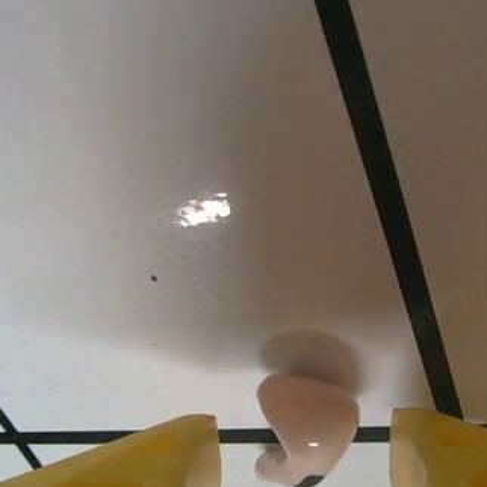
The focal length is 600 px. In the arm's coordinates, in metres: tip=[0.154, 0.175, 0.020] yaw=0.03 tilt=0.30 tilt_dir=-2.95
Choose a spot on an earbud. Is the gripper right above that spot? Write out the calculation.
Earbud: pixel (312, 413)
Where the gripper would land: (304, 440)
Error right in the image ≈ 0.000 m
Error up in the image ≈ 0.004 m
Image right, in the arm's axes = (cos(yaw), sin(yaw)) = (cos(0.03), sin(0.03)) = (1.000, 0.030)
Image up, in the arm's axes = (-sin(yaw), cos(yaw)) = (-0.030, 1.000)
Move = error right · image right + error up · image up = 0.000 · (1.000, 0.030) + 0.004 · (-0.030, 1.000) = (0.000, 0.004) m
Goal = tip + move = (0.154, 0.175) + (0.000, 0.004) = (0.154, 0.179) m
Distance to move = √(0.000² + 0.004²) = 0.004 m
Lined up (within 0.02 m)? 0.004 < 0.02, so yes
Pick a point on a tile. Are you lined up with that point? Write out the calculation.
Tile: pixel (76, 109)
Where the gripper would land: (304, 440)
Error right in the image ≈ -0.036 m
Error up in the image ≈ 0.048 m
Image right, in the arm's axes = (cos(yaw), sin(yaw)) = (cos(0.03), sin(0.03)) = (1.000, 0.030)
Image up, in the arm's axes = (-sin(yaw), cos(yaw)) = (-0.030, 1.000)
Move = error right · image right + error up · image up = -0.036 · (1.000, 0.030) + 0.048 · (-0.030, 1.000) = (-0.037, 0.047) m
Goal = tip + move = (0.154, 0.175) + (-0.037, 0.047) = (0.117, 0.222) m
Distance to move = √((-0.037)² + 0.047²) = 0.060 m
Lined up (within 0.02 m)? 0.060 ≥ 0.02, so no
